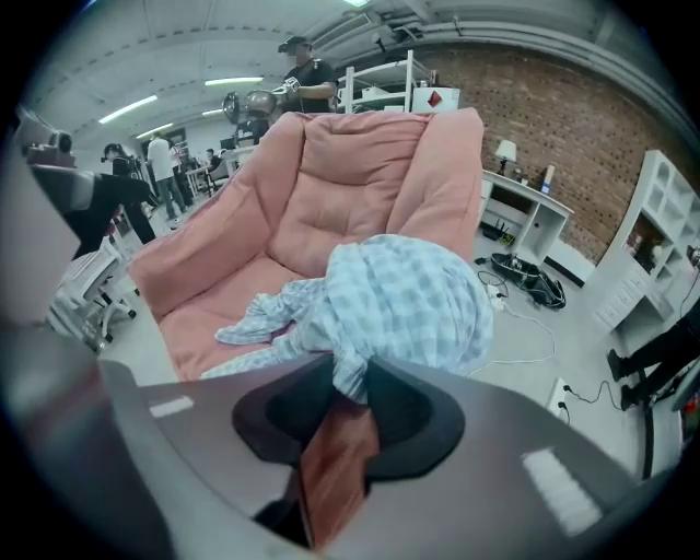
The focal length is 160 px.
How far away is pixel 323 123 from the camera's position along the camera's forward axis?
1.251 ft

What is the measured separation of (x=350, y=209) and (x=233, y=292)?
0.374 meters

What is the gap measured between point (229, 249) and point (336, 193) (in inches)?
13.16

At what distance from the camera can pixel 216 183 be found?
74.46 inches

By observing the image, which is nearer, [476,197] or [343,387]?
[343,387]

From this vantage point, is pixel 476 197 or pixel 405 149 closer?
pixel 476 197

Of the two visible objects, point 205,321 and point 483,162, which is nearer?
point 205,321

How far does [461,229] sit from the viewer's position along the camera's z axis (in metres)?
0.186

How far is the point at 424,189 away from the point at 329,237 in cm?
28.1

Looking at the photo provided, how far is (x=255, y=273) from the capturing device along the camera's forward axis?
419mm

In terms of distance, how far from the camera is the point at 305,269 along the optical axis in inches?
18.08

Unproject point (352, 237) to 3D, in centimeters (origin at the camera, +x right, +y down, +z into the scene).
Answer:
(-0.5, -9.3, 40.6)

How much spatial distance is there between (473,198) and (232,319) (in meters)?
0.518

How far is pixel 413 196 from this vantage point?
27.4 centimetres

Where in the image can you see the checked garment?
(405,307)

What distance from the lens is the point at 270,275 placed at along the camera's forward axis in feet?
1.432

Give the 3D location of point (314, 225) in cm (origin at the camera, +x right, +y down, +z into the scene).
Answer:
(-12.1, -14.8, 47.5)

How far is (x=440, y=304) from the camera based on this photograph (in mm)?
132
